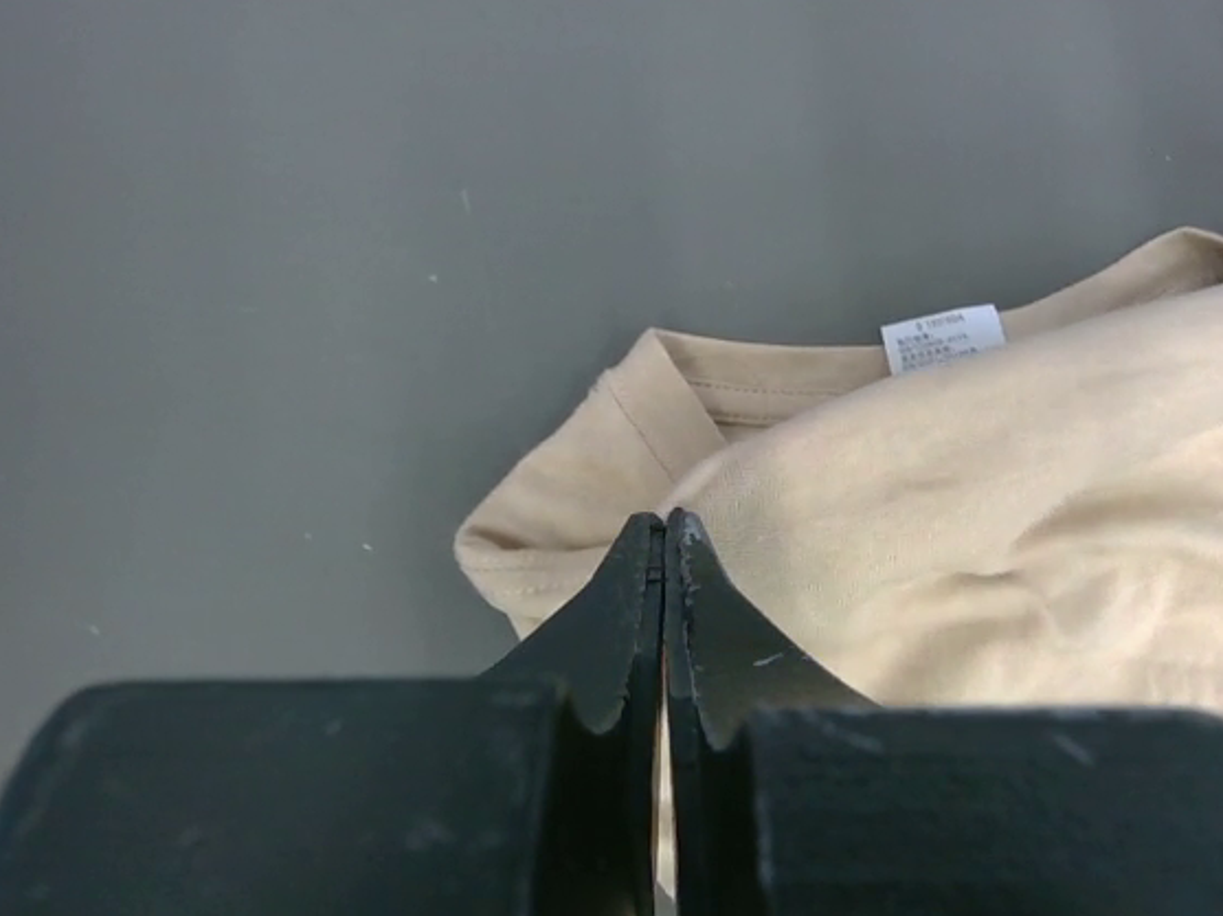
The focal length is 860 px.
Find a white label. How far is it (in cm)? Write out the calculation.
Location: (927, 341)
Edge pixels: (885, 351), (1000, 323)
Size in pixels = sqrt((1000 - 885)^2 + (351 - 323)^2) = 118 px
Real size ≈ 3.2 cm
Depth = focal length * real size / size in pixels = 860 * 3.2 / 118 = 23.3 cm
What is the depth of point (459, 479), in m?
0.222
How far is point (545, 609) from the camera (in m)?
0.198
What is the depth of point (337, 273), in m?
0.227
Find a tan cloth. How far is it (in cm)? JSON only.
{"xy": [1083, 512], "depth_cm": 20.5}
